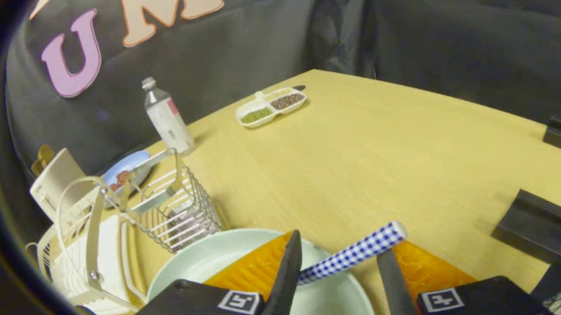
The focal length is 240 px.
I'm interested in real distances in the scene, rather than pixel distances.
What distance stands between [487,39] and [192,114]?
1.07 meters

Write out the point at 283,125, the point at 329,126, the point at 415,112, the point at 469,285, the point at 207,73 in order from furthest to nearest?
the point at 207,73 > the point at 283,125 > the point at 329,126 > the point at 415,112 > the point at 469,285

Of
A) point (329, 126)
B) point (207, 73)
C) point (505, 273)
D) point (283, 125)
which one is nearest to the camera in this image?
point (505, 273)

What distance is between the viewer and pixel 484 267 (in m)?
0.11

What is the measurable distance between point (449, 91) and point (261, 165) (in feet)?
2.66

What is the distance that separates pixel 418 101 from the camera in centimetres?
37.2

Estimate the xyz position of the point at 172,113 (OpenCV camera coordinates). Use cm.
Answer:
(-23.7, -10.0, 46.3)

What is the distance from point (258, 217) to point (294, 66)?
0.72 m

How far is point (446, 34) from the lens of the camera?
0.57m

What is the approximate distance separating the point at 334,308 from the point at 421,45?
3.214 feet

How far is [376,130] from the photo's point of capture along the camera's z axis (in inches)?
13.42

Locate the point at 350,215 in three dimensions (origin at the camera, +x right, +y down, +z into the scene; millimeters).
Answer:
(67, 68, 221)

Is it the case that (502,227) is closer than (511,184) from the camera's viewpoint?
Yes

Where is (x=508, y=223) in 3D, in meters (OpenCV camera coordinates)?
(0.166, 0.065, 0.110)

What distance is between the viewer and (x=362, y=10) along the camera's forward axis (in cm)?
77.1

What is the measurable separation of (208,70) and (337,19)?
0.56m

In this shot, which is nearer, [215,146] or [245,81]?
[215,146]

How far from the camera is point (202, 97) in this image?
0.79m

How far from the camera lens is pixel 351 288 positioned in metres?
0.13

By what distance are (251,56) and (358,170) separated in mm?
683

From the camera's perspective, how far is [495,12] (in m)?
0.36

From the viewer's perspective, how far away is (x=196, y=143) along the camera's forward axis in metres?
0.55

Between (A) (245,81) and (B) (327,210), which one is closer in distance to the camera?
(B) (327,210)
